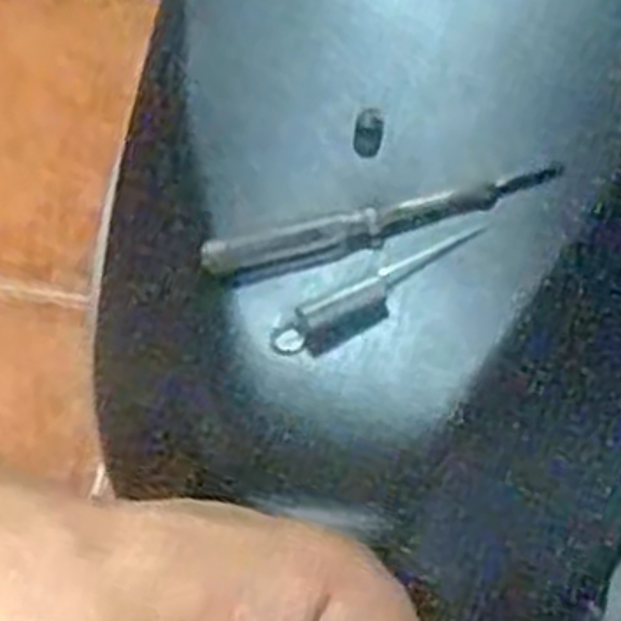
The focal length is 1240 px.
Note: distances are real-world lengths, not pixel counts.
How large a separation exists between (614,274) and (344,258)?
12.2cm

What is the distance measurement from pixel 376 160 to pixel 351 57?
0.065 meters

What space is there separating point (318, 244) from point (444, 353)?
0.077 meters

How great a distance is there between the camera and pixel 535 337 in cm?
54.9

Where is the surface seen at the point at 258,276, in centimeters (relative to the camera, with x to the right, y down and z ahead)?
(-2.3, -1.5, 56.3)

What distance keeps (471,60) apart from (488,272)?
114 millimetres

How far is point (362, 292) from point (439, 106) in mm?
107

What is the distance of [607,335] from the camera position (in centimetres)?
54.5

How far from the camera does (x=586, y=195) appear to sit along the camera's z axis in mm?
566

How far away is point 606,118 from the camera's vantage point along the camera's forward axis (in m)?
0.582

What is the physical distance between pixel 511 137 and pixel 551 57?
49mm

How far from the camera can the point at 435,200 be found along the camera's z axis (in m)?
0.571

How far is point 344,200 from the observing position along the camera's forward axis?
0.583 meters

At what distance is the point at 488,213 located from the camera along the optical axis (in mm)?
567

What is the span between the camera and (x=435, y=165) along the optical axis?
58.1 centimetres

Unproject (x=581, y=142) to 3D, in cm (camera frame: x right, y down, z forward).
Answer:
(12.7, -7.9, 57.7)

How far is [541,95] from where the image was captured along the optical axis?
59.2 centimetres

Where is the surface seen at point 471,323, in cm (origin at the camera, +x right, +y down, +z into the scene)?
(7.2, 0.6, 55.1)
